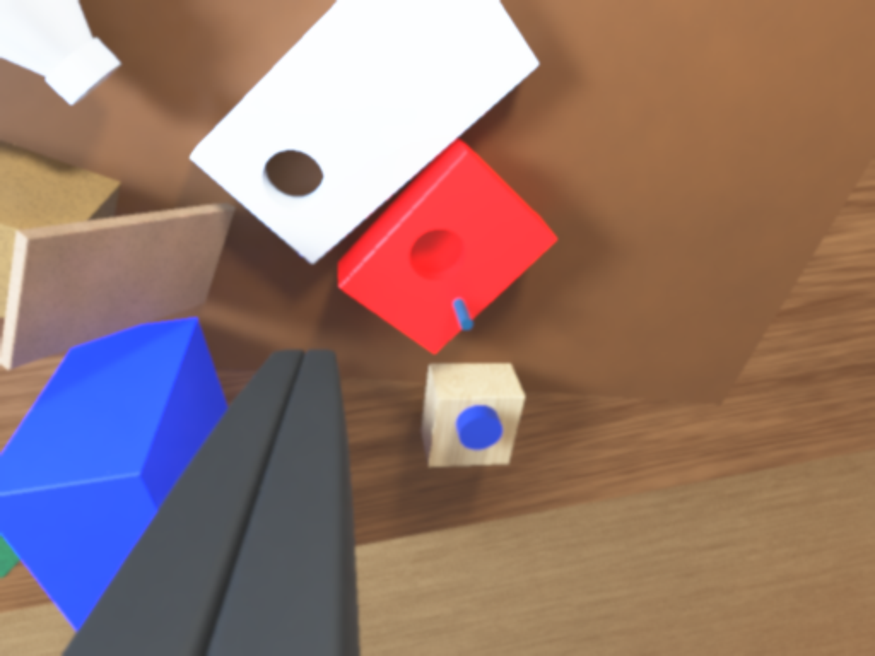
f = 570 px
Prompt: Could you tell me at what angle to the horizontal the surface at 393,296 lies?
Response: around 0°

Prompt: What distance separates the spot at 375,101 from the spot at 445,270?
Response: around 10.8 centimeters

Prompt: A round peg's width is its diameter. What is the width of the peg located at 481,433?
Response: around 3.2 centimeters

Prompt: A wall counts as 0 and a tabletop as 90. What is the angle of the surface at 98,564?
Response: around 90°

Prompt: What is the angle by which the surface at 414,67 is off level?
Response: around 0°

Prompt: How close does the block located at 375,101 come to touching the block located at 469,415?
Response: around 12.4 centimeters

